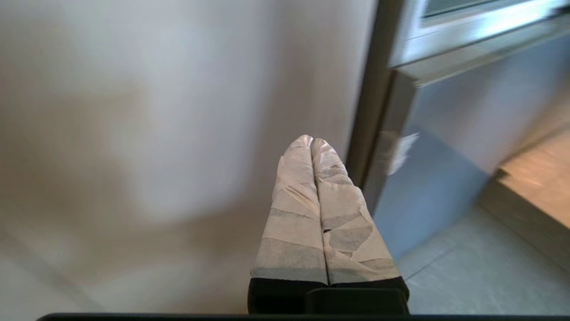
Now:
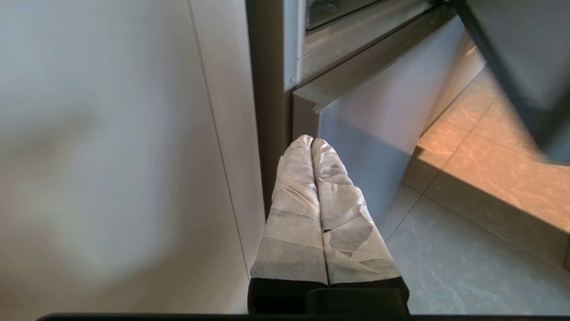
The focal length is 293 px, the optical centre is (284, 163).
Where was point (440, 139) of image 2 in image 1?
[531, 168]
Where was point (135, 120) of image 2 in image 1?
[279, 60]
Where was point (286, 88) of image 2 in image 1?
[389, 64]
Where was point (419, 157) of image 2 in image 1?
[501, 180]
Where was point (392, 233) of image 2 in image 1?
[453, 248]
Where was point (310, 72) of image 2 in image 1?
[415, 54]
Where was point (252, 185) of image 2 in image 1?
[339, 148]
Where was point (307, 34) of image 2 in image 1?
[424, 19]
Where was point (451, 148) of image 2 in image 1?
[542, 179]
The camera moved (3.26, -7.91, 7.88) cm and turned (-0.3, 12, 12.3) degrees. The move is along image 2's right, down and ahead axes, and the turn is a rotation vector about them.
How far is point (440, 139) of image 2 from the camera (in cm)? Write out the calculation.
Same point in image 1: (531, 168)
Lens distortion: small
Corrected for the turn = (531, 168) rotated by (0.3, -12, -12.3) degrees = (437, 126)
Shift in y = 126 - 139 = -13 px
Pixels from centre = 126 - 163 = -37 px
Depth = (focal length × move down - pixels from centre × move ahead) / shift = (293 × (-7.91) - (-37) × 7.88) / (-13) = (-2317.63 - (-291.56)) / (-13) = -2026.07 / (-13) = 155.9 cm
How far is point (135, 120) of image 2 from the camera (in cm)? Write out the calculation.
Same point in image 1: (279, 60)
Lens distortion: small
Corrected for the turn = (279, 60) rotated by (0.3, -12, -12.3) degrees = (194, 65)
Shift in x = 194 - 135 = 59 px
Pixels from centre = 194 - 284 = -90 px
Depth = (focal length × move right - pixels from centre × move ahead) / shift = (293 × 3.26 - (-90) × 7.88) / 59 = (955.18 - (-709.2)) / 59 = 1664.38 / 59 = 28.2 cm
